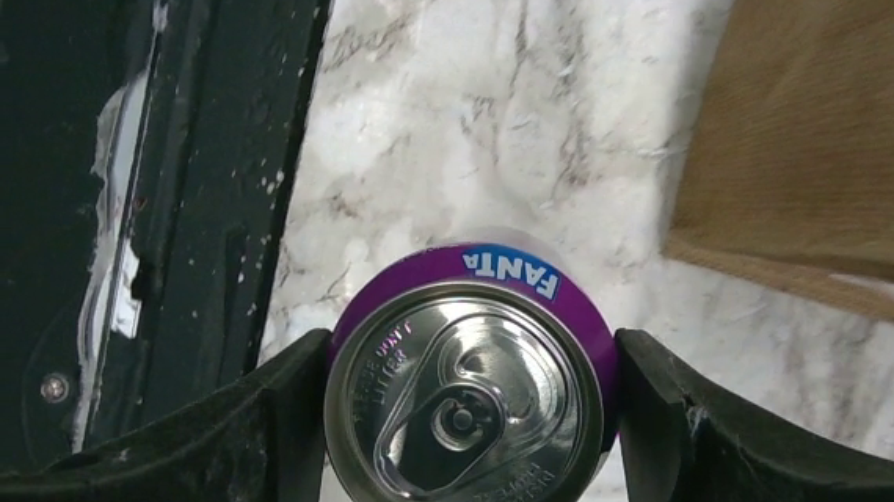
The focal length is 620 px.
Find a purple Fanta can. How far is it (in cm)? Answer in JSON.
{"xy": [468, 402], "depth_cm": 12.1}
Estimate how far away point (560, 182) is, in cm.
25.7
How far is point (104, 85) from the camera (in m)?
0.249
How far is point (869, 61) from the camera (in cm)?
14.8
